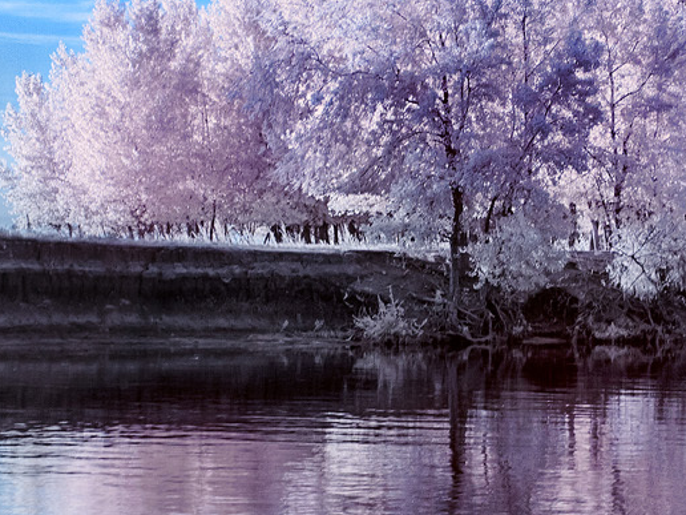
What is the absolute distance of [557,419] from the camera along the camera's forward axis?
27.7m

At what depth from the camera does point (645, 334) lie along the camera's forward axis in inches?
2002

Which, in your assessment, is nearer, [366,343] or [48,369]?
[48,369]

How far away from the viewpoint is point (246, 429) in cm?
2596

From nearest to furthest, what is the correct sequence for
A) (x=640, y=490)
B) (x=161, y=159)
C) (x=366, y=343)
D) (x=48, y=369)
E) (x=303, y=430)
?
1. (x=640, y=490)
2. (x=303, y=430)
3. (x=48, y=369)
4. (x=366, y=343)
5. (x=161, y=159)

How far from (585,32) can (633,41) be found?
1.94 meters

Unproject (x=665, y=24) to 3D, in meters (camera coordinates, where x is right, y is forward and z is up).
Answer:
(9.22, 52.64, 6.69)

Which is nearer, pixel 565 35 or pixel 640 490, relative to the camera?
pixel 640 490

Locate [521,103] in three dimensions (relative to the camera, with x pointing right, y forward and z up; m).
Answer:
(4.76, 49.30, 4.12)

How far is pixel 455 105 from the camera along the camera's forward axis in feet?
161

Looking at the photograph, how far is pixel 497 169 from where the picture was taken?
48.4 m

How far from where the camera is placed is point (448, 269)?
5004 centimetres

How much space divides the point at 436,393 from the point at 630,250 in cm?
1774

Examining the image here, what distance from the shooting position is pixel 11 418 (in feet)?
91.2

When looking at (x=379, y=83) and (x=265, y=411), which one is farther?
(x=379, y=83)

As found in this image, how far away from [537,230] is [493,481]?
2952cm

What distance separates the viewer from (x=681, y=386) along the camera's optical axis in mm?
34682

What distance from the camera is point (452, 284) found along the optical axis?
49.1 metres

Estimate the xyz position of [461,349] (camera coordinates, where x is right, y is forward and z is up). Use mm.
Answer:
(3092, 48259, -2388)

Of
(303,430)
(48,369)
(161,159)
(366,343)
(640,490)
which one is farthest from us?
(161,159)

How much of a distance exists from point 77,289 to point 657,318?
15.9 metres

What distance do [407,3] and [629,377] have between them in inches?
608

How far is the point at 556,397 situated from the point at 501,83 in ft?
62.3
